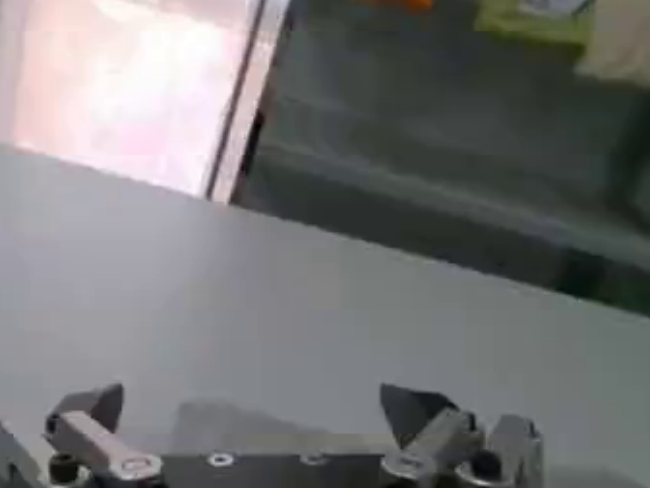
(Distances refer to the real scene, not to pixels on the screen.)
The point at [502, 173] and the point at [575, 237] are 0.28 metres apart.
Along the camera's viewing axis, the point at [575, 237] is 1.31 metres out.
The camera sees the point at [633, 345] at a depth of 0.65 metres.
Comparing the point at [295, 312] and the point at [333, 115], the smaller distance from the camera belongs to the point at [295, 312].
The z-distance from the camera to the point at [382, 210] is 1.62 metres.
